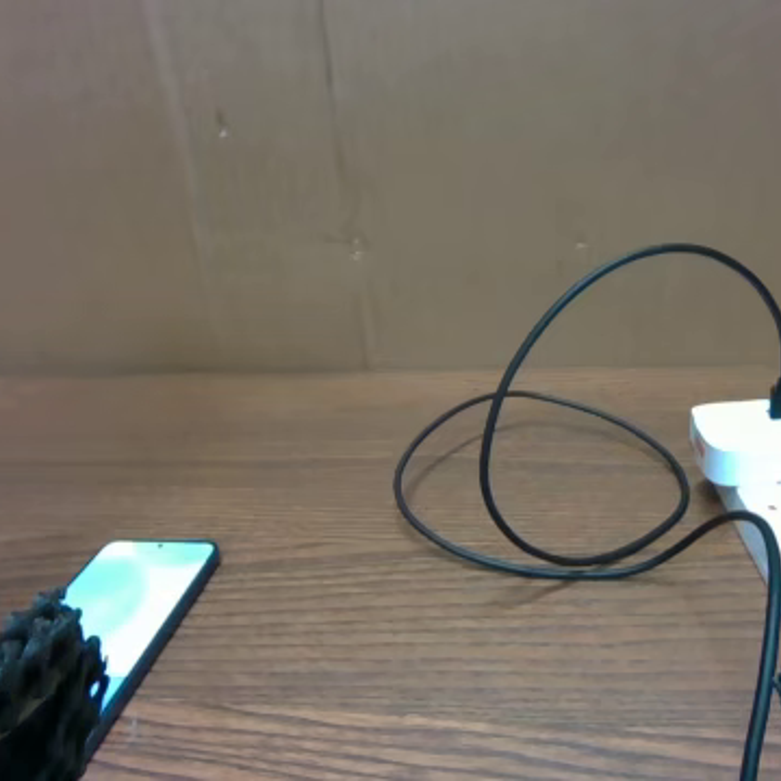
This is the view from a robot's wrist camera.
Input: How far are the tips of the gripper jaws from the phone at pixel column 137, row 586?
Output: That's about 348 mm.
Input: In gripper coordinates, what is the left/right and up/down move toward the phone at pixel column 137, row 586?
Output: Move 177 mm left and 189 mm down.
